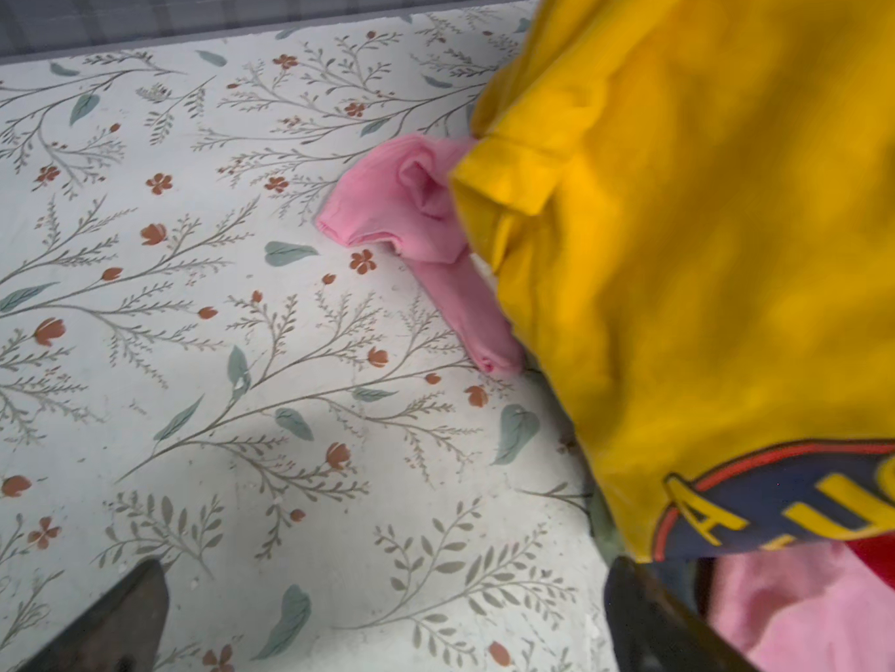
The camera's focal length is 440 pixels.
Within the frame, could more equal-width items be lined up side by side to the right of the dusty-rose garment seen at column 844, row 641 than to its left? no
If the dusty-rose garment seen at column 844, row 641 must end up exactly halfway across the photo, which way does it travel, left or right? left
